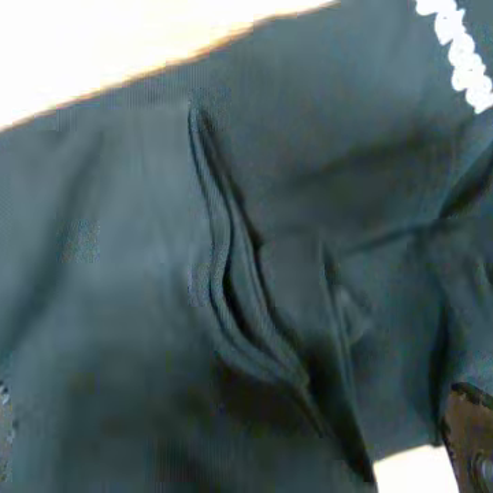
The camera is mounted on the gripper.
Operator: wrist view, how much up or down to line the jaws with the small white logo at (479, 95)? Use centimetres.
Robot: 4.7 up
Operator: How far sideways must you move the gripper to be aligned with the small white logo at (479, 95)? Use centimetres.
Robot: 11.0 right
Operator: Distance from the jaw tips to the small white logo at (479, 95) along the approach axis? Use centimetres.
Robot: 13.5
